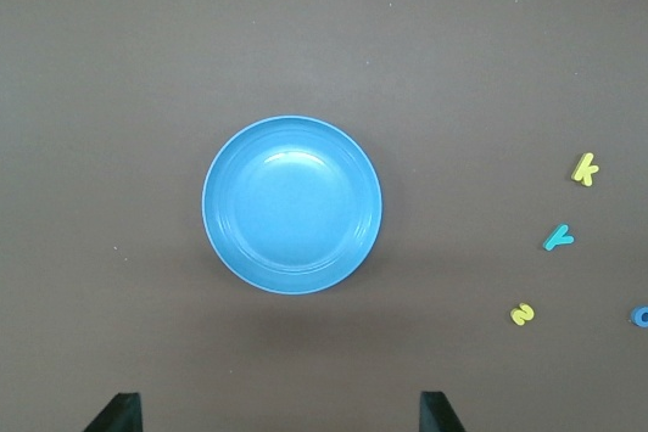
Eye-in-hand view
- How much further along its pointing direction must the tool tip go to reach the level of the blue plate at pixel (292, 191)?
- About 380 millimeters
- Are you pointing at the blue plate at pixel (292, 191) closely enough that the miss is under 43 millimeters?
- No
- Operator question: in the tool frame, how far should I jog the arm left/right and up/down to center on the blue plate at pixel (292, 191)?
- Left 12 millimeters, then up 66 millimeters
